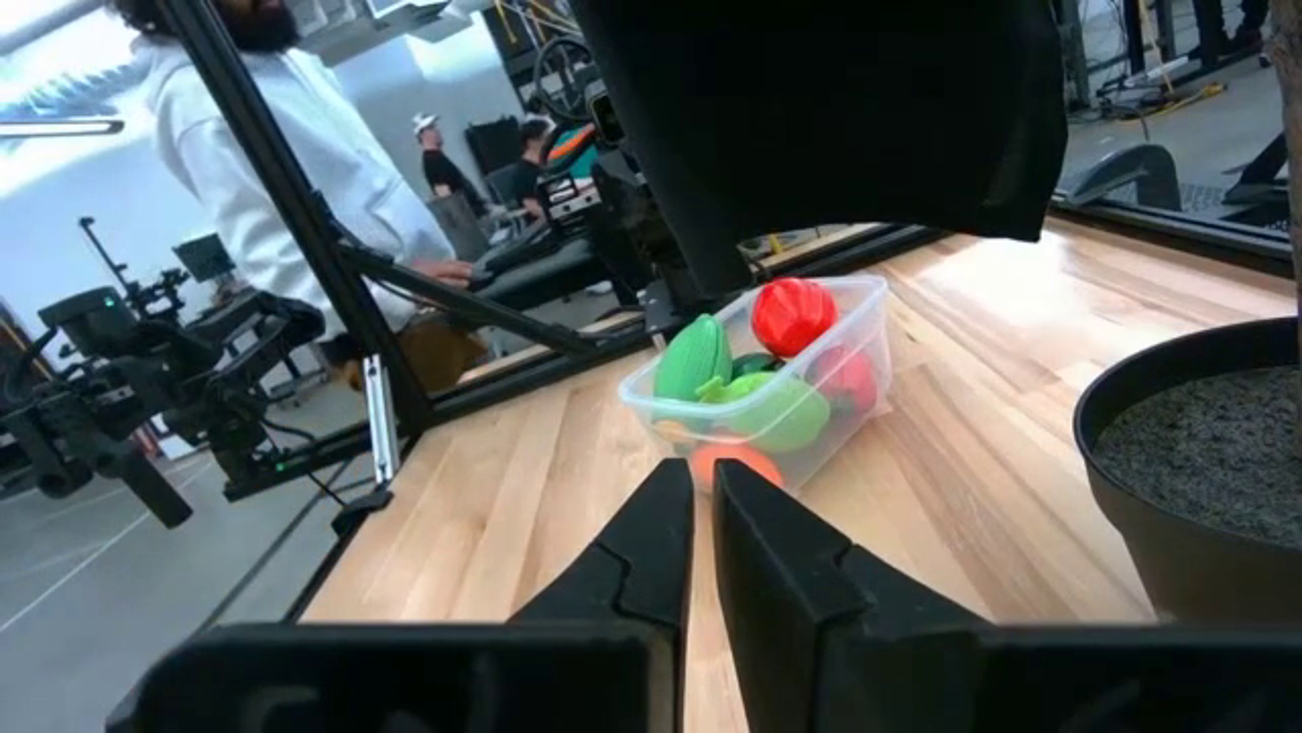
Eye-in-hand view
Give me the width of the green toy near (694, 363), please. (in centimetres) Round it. 6 cm.
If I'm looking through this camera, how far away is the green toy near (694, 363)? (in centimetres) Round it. 43 cm.
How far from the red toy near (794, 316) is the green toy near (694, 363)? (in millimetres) 78 mm.
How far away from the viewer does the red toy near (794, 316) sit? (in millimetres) 442 mm.
